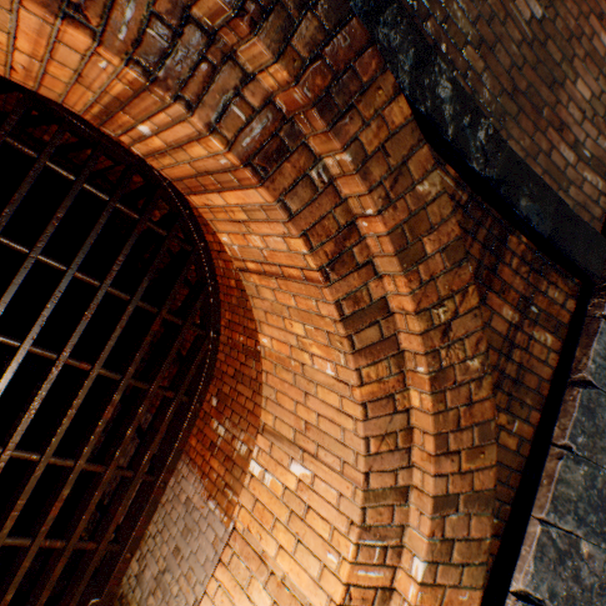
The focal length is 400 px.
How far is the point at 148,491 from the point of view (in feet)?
14.2

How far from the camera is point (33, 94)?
308cm

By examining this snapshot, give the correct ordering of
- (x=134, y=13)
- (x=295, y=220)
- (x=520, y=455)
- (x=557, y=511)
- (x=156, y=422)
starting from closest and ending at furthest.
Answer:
(x=134, y=13) → (x=295, y=220) → (x=557, y=511) → (x=520, y=455) → (x=156, y=422)

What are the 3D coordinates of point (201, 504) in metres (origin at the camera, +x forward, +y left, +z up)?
(3.84, 0.94, -1.86)

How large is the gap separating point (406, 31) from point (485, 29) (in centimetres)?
75

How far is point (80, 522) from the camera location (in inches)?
153

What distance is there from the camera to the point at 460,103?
1839 mm

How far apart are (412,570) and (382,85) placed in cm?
215

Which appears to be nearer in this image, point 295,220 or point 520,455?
point 295,220

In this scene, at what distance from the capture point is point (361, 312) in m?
1.81

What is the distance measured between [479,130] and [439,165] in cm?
25

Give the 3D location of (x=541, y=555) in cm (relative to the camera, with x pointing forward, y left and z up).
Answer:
(211, -123, -129)

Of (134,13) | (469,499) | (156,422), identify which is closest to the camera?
(134,13)

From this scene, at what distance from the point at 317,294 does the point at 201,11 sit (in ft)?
3.65

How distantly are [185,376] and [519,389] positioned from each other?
322 centimetres

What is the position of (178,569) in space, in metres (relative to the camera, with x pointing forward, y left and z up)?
(3.70, 1.11, -2.36)

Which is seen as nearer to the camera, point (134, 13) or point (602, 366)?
point (134, 13)

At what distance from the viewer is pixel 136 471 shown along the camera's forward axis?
4172mm

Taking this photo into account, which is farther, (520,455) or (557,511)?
(520,455)

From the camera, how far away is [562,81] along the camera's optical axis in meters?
2.40

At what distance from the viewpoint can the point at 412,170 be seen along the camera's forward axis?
168 centimetres

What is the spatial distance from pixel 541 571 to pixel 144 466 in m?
3.52

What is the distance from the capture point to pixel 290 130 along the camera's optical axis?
1.49 meters
